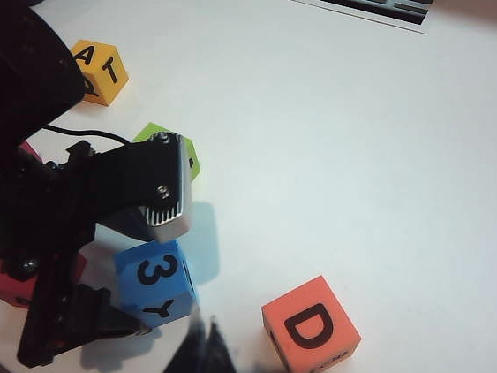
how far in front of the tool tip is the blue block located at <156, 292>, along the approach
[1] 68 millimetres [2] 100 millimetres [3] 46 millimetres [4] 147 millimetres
[4] 147 millimetres
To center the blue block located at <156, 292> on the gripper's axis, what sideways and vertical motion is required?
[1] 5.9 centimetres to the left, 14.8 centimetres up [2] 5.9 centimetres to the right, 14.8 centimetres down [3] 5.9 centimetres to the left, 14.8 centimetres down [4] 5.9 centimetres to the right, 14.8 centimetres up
[3] 5.9 centimetres to the left, 14.8 centimetres down
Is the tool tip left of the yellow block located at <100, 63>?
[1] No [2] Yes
[1] No
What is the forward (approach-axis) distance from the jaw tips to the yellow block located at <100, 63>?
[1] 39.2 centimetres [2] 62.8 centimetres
[1] 39.2 centimetres
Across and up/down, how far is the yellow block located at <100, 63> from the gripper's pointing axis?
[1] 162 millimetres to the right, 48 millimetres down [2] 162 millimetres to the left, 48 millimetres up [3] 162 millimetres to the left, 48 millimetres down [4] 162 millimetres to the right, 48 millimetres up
[3] 162 millimetres to the left, 48 millimetres down
